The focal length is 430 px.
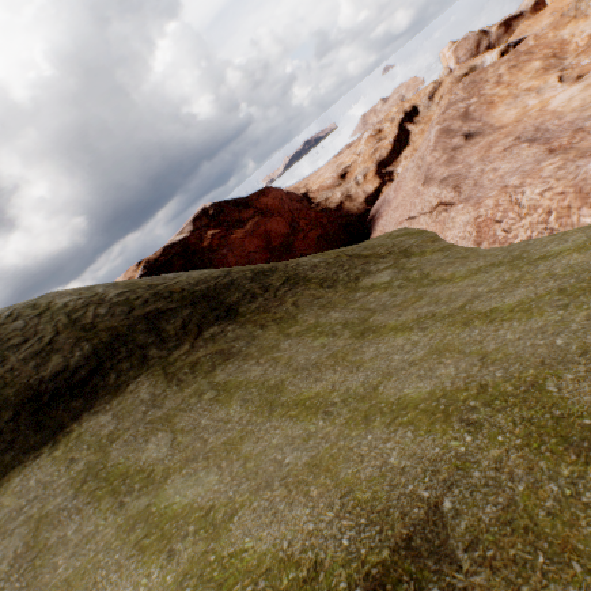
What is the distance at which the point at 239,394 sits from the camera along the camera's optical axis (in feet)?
35.2

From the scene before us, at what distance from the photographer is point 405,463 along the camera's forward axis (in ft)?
16.7

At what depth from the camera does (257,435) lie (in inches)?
331

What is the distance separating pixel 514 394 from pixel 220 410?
267 inches

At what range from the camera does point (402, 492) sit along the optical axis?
4.67m

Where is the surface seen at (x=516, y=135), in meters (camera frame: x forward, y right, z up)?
(19.06, 10.13, 7.35)

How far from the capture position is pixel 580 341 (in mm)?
5809

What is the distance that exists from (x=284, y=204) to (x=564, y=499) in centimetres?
3384

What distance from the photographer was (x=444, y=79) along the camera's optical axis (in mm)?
50003

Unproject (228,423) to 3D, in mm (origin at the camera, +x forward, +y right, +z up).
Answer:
(9588, -1411, -2717)

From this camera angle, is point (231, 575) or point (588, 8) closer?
point (231, 575)

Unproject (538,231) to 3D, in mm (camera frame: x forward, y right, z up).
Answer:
(12192, 7036, 1865)

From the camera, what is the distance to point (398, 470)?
5034 millimetres

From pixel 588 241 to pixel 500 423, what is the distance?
672 centimetres

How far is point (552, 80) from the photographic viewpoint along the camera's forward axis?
81.3 ft

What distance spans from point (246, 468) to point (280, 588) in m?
3.32

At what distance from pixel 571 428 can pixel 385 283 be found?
10356mm

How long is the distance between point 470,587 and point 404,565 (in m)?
0.54

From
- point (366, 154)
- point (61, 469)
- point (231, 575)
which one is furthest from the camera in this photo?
point (366, 154)

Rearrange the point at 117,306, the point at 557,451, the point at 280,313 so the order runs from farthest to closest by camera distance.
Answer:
1. the point at 117,306
2. the point at 280,313
3. the point at 557,451

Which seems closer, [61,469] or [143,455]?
[143,455]

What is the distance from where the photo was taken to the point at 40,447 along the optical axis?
474 inches

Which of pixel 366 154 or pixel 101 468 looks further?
pixel 366 154
